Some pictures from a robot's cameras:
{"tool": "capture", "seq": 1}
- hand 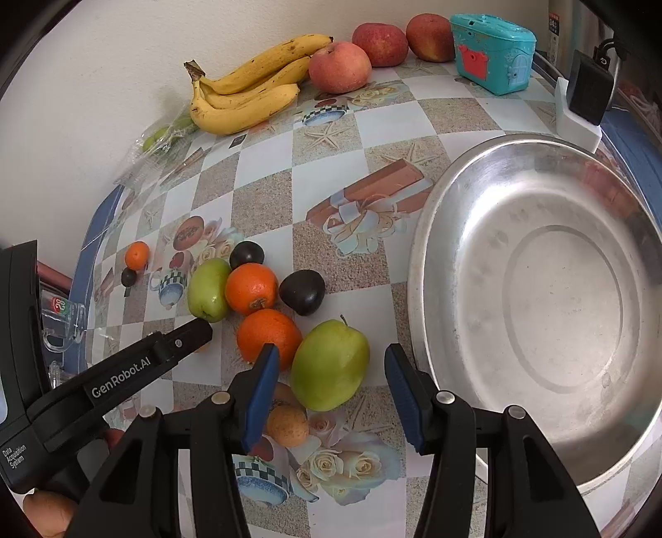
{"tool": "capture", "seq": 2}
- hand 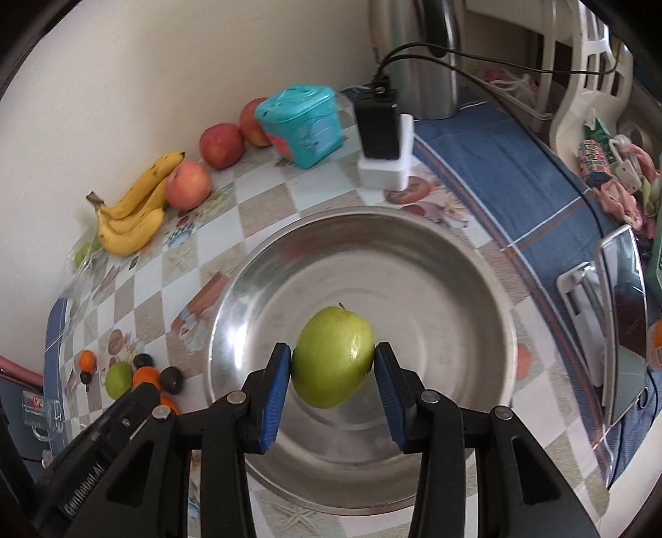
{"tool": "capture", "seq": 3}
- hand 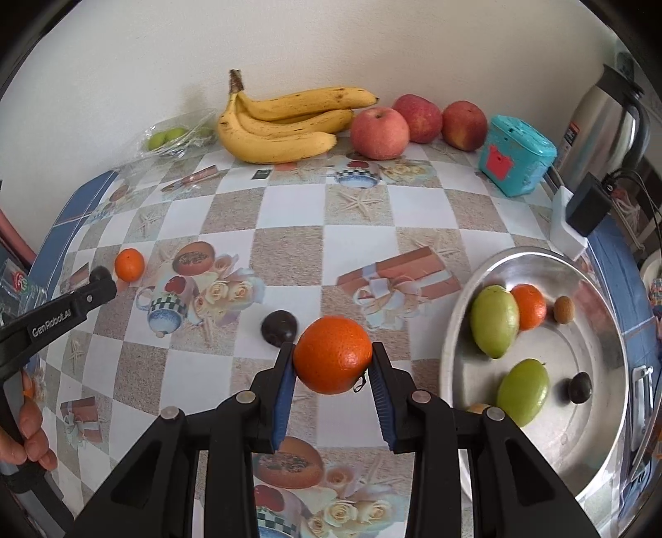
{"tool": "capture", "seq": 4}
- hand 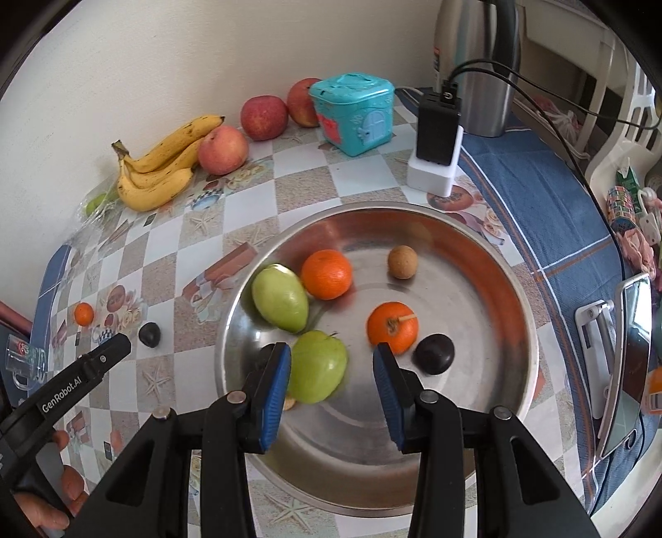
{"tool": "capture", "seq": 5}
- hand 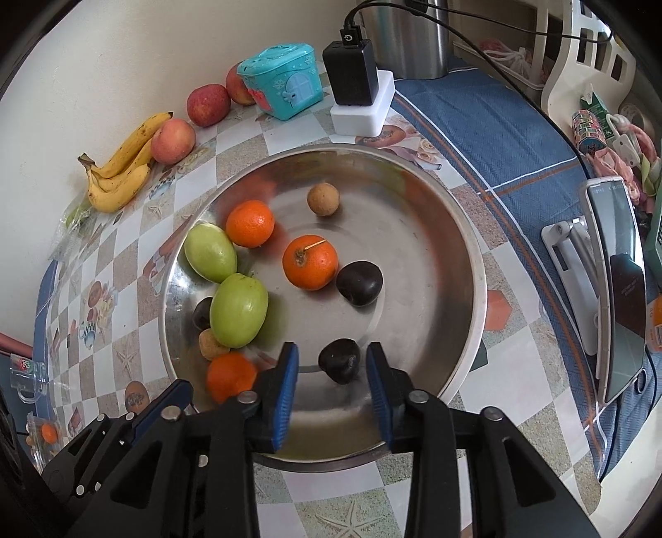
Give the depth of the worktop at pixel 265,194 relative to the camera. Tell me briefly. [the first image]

About 21.6 cm.

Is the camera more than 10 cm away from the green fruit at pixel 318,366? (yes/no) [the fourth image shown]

yes

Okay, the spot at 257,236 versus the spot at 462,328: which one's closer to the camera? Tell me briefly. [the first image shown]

Closer: the spot at 462,328

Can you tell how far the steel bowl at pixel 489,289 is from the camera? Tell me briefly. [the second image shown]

I'd say 15.2 cm.

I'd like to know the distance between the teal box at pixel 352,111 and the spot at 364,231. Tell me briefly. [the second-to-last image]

Best guess: 13.7 cm.

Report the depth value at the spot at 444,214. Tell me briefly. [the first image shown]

Close to 13.0 cm.

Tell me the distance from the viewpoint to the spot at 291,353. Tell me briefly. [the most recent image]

About 10.9 cm.

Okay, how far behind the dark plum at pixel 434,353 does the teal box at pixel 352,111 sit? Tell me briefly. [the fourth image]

Depth difference is 6.6 cm.

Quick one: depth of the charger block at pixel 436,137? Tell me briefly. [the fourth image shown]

18.7 cm from the camera.

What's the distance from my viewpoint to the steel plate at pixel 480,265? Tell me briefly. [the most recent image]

The camera is 12.7 cm from the steel plate at pixel 480,265.

